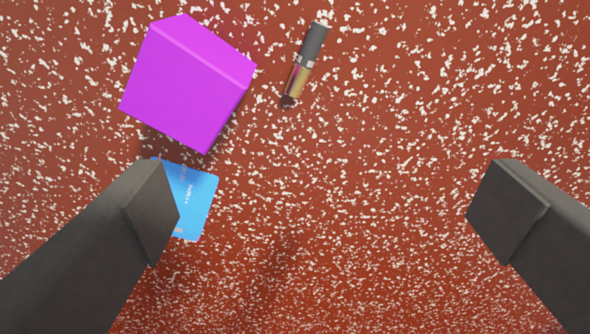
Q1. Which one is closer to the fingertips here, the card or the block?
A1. The block.

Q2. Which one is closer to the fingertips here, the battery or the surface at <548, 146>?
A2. The battery.

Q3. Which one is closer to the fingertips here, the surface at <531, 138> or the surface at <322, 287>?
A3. The surface at <531, 138>.

